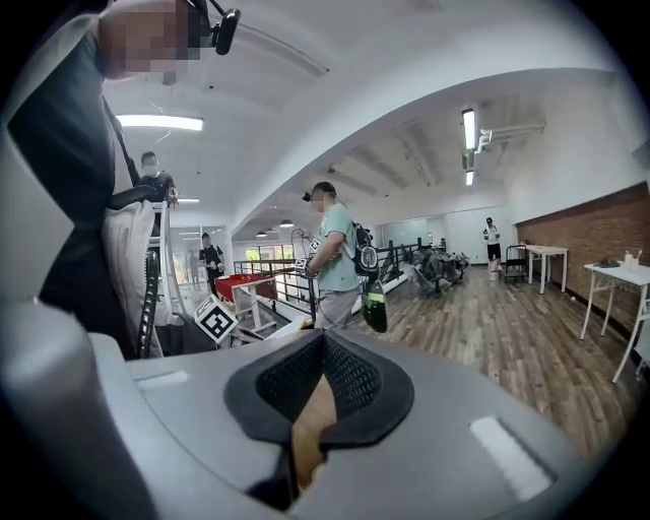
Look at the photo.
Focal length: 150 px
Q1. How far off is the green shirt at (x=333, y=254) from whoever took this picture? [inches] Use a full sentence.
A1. The green shirt at (x=333, y=254) sits 36.1 in from the camera.

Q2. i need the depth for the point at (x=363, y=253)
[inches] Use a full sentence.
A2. Looking through the camera, the point at (x=363, y=253) is about 40.4 in away.

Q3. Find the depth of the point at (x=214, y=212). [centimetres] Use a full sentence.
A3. The depth of the point at (x=214, y=212) is 469.1 cm.

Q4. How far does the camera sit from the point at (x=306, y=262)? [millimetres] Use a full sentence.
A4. The z-distance from the camera to the point at (x=306, y=262) is 961 mm.

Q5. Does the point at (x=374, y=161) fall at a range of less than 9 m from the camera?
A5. yes

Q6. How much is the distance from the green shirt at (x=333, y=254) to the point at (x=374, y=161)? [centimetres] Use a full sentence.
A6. The Euclidean distance from the green shirt at (x=333, y=254) to the point at (x=374, y=161) measures 427.2 cm.

